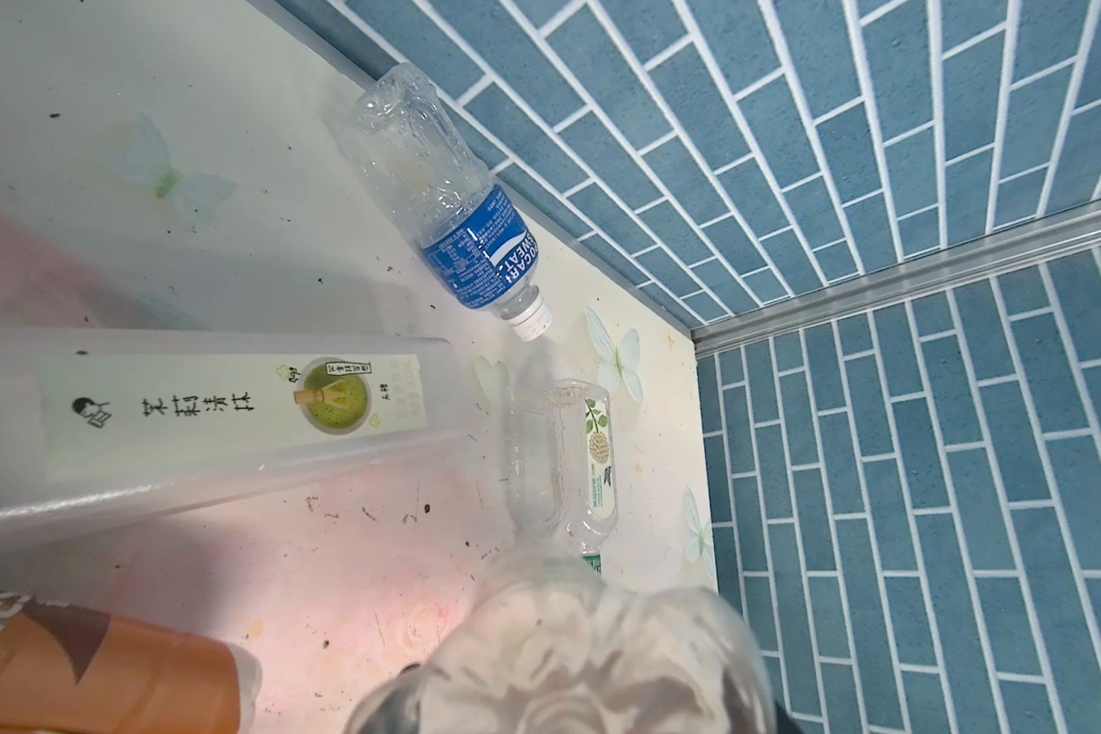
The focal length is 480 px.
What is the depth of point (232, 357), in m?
0.171
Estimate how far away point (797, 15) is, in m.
0.303
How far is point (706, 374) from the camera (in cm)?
74.5
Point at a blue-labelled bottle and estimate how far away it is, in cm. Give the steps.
Position in the image: (492, 239)
Endpoints: (408, 240), (493, 183)
Size in the image = √((493 − 408)² + (240 − 183)²) = 102 px
Actual size ≈ 6.2 cm
Depth = focal length × actual size ÷ size in the image = 480 × 6.2 ÷ 102 = 29.2 cm
